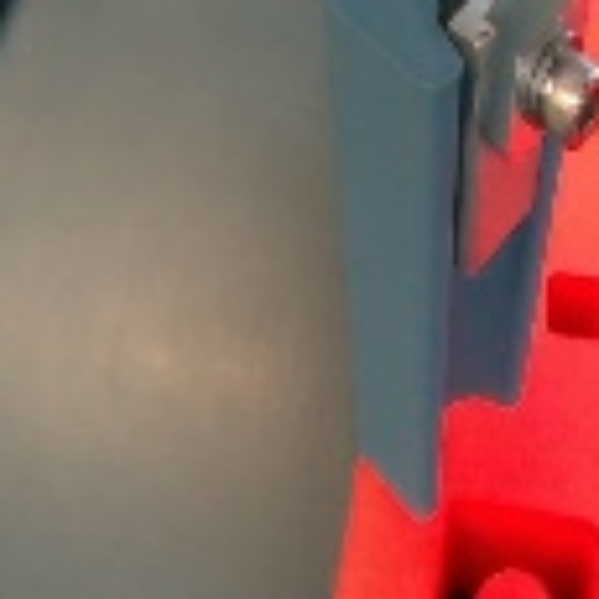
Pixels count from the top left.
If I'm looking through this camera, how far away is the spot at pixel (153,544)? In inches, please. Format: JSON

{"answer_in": 11.2}

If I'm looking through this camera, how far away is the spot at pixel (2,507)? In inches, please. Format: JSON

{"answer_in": 11.8}

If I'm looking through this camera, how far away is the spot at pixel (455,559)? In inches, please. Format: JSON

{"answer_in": 9.3}

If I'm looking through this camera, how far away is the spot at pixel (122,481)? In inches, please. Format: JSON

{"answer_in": 11.7}

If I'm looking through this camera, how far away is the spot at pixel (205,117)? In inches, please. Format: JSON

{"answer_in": 14.9}

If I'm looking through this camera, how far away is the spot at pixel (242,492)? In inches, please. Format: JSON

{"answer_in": 11.4}

